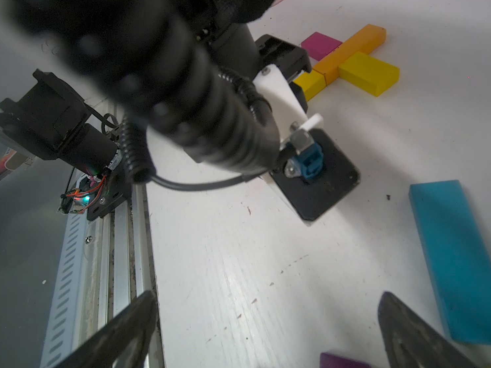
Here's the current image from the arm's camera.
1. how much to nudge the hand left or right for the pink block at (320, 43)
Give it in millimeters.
79 mm to the right
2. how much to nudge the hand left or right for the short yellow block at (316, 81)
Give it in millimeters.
64 mm to the right
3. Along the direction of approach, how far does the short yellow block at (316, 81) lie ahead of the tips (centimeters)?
22.5 cm
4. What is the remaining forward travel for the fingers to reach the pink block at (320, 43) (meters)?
0.290 m
